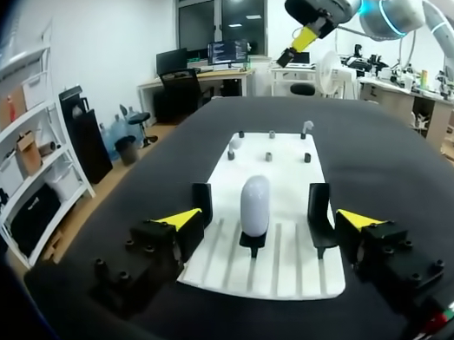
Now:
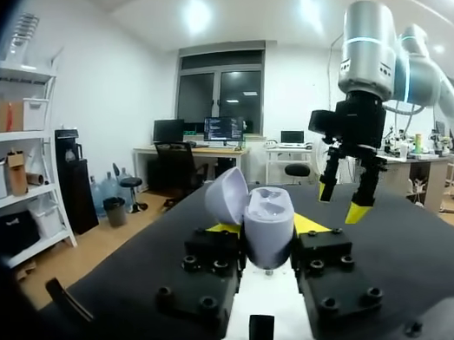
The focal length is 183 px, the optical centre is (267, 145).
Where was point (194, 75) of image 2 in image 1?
[193, 5]
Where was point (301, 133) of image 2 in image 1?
[307, 54]
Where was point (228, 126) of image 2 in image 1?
[232, 48]
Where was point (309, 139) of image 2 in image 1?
[314, 59]
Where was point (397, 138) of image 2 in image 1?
[404, 70]
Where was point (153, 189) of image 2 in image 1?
[161, 120]
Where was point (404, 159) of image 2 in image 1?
[409, 91]
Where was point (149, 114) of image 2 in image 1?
[150, 49]
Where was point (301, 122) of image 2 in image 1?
hidden
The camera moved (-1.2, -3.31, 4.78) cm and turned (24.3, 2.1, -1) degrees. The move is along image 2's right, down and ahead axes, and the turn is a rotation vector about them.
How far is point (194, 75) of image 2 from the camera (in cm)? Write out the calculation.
Same point in image 1: (193, 5)
Lens distortion: too large to triangulate
Depth by eye ≈ 309.0 cm
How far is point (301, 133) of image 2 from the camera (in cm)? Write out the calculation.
Same point in image 1: (307, 54)
Lens distortion: too large to triangulate
Depth by eye ≈ 271.4 cm
